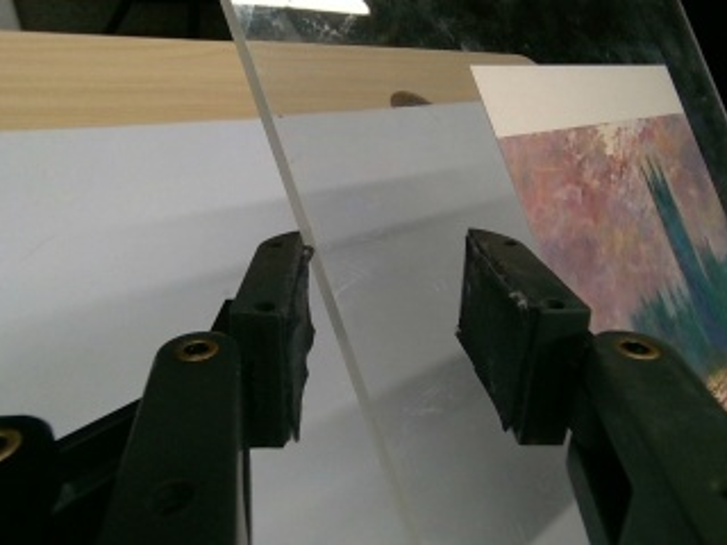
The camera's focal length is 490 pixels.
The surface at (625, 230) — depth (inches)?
Roughly 6.8 inches.

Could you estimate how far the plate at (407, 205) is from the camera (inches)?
Roughly 5.0 inches.

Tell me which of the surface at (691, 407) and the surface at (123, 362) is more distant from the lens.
The surface at (123, 362).

